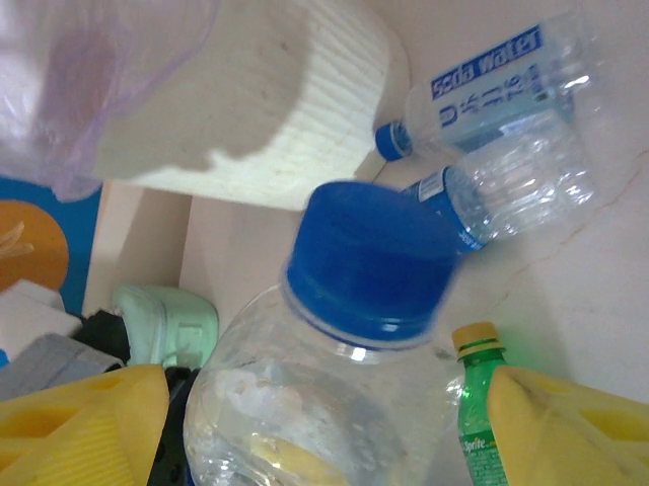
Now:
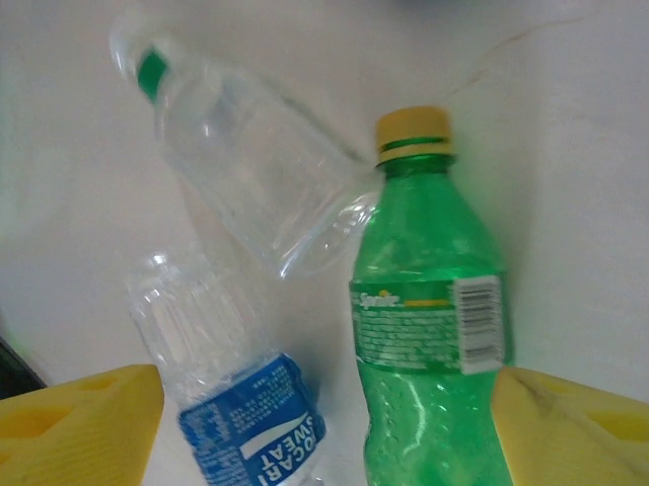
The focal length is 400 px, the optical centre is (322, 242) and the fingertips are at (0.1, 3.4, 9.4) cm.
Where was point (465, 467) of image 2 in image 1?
out of view
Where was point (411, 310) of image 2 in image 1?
[493, 448]
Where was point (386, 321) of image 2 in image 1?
[482, 458]
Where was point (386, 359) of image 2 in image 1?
[489, 484]
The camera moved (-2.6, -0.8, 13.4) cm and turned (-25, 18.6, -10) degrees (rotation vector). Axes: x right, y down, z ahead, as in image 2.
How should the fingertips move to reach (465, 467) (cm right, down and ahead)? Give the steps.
Match in image 1: out of view, so can't triangulate
Depth ~ 13.3 cm
Right of the camera = (x - centre x) * depth / focal length = (465 - 322) * 13.3 / 400 = 4.8 cm
Down from the camera = (y - centre y) * depth / focal length = (467 - 242) * 13.3 / 400 = 7.5 cm
From the fingertips = (right, down, depth) - fingertips = (4.8, 7.5, 13.3) - (0.1, 3.4, 9.4) = (4.7, 4.1, 3.9) cm
If I closed now, would that point be between the fingertips? no
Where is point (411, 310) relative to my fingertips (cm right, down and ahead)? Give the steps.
Match in image 1: (493, 448)
Lens distortion: small
With the camera's turn undone = (493, 448) rotated by (25, -18.6, 10) degrees = (325, 262)
Shift in x = 325 - 411 = -86 px
Pixels from centre = 325 - 322 = 3 px
Depth = (focal length * move right - pixels from centre * move ahead) / shift = (400 * (-2.6) - 3 * 13.4) / (-86) = (-1040 - 40.2) / (-86) = -1080.2 / (-86) = 12.6 cm
Right of the camera = (x - centre x) * depth / focal length = (411 - 322) * 12.6 / 400 = 2.8 cm
Down from the camera = (y - centre y) * depth / focal length = (310 - 242) * 12.6 / 400 = 2.1 cm
From the fingertips = (right, down, depth) - fingertips = (2.8, 2.1, 12.6) - (0.1, 3.4, 9.4) = (2.7, -1.3, 3.2) cm
If I closed now, would that point be between the fingertips? no
